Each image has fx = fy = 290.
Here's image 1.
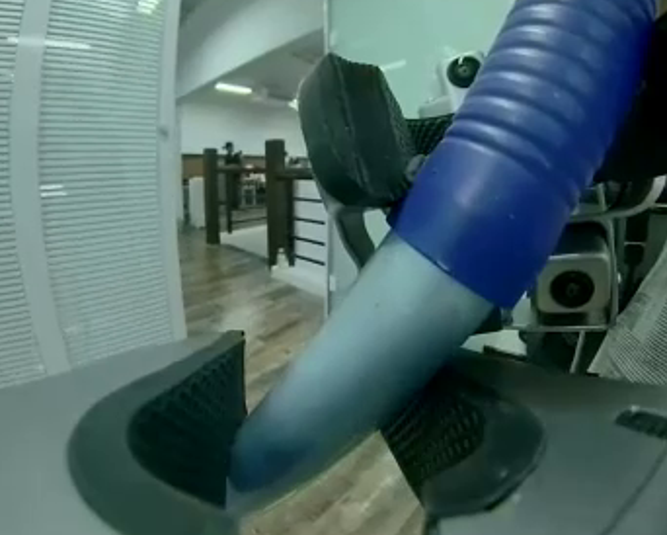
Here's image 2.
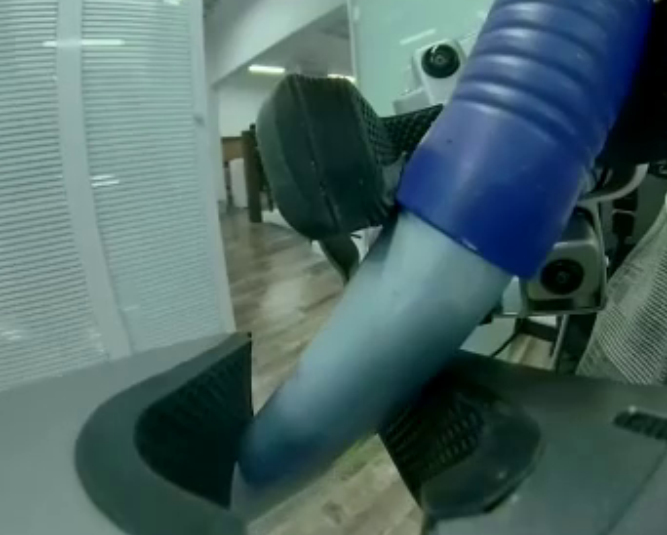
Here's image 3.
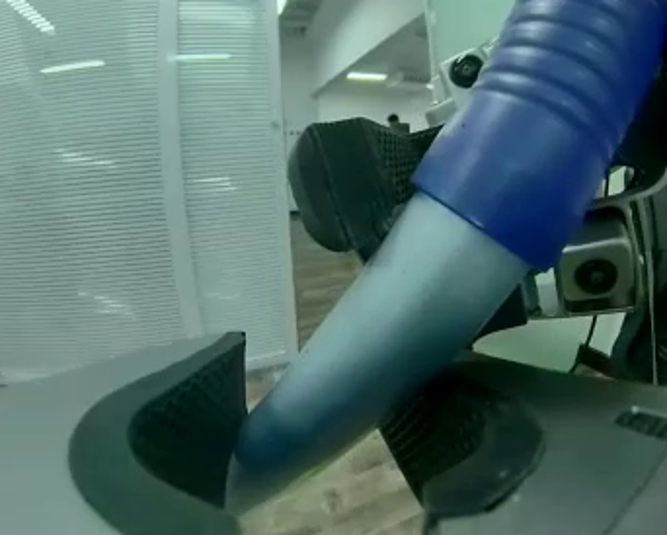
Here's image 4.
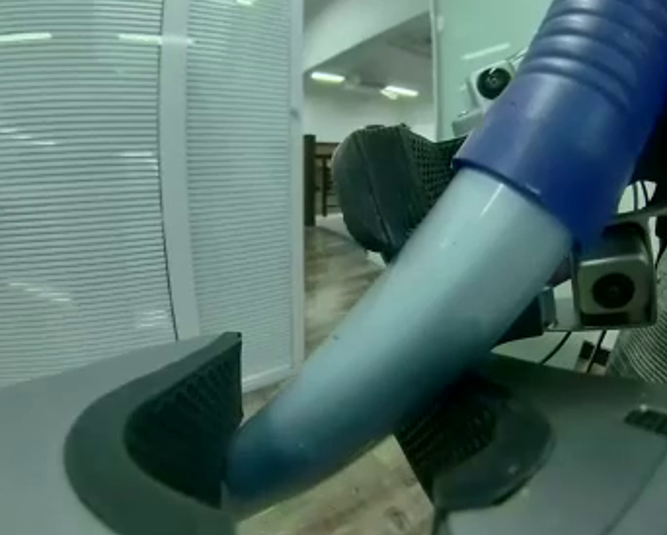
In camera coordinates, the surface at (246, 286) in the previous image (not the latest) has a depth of 1.36 m.
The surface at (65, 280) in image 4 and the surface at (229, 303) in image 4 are 0.59 m apart.
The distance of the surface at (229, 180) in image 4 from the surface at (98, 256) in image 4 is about 0.52 m.
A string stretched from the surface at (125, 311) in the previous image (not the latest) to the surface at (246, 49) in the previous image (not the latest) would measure 1.30 m.
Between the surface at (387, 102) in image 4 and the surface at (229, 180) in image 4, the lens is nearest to the surface at (229, 180) in image 4.
